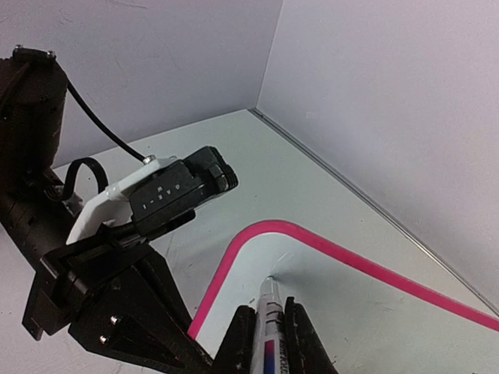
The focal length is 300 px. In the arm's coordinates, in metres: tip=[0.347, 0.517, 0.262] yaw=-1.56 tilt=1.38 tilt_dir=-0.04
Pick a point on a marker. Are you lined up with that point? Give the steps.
Marker: pixel (269, 357)
Going straight down, the gripper lands at: (274, 316)
Gap right in the picture ≈ -0.007 m
Gap up in the picture ≈ -0.022 m
Picture right, in the arm's axes = (cos(yaw), sin(yaw)) = (cos(-1.56), sin(-1.56)) = (0.011, -1.000)
Picture up, in the arm's axes = (-sin(yaw), cos(yaw)) = (1.000, 0.011)
Move = gap right × picture right + gap up × picture up = -0.007 × (0.011, -1.000) + (-0.022) × (1.000, 0.011) = (-0.022, 0.007) m
New position = tip + move = (0.347, 0.517) + (-0.022, 0.007) = (0.325, 0.524) m
Distance to move = √((-0.022)² + 0.007²) = 0.023 m
Lined up (within 0.02 m)? 0.023 ≥ 0.02, so no
